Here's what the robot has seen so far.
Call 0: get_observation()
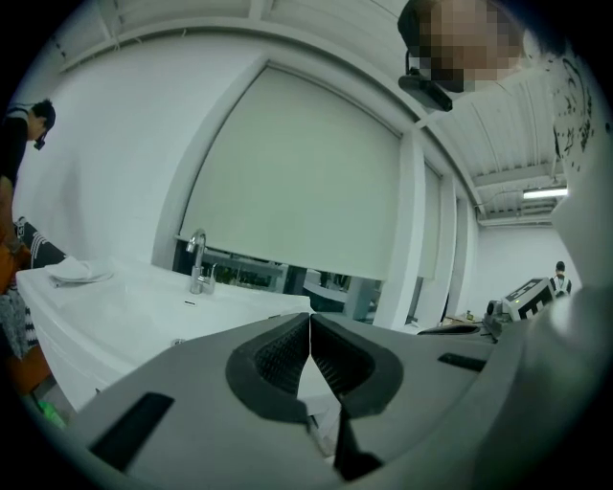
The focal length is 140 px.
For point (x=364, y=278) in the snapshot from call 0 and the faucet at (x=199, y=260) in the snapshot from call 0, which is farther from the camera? My answer is point (x=364, y=278) in the snapshot from call 0.
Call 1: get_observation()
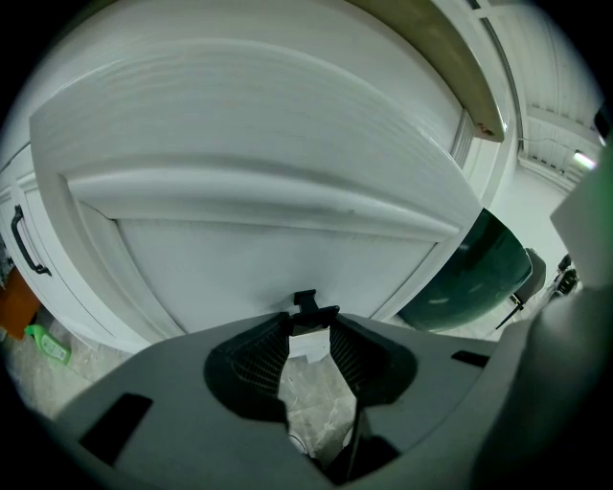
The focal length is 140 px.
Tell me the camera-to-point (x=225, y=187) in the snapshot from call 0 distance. About 72.7 cm.
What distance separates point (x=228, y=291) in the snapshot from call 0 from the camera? Estimated at 56.9 cm.
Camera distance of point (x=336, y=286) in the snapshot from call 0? The camera is 163.5 cm from point (x=336, y=286) in the snapshot from call 0.
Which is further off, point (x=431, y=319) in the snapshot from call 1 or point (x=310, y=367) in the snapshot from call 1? Point (x=431, y=319) in the snapshot from call 1 is further.
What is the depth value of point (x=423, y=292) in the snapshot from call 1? 57.1 cm from the camera.
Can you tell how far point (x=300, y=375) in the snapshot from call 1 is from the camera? Roughly 38.4 cm from the viewpoint.
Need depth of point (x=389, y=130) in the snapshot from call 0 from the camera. Around 122.8 cm.
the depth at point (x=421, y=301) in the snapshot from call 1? About 58.4 cm from the camera.
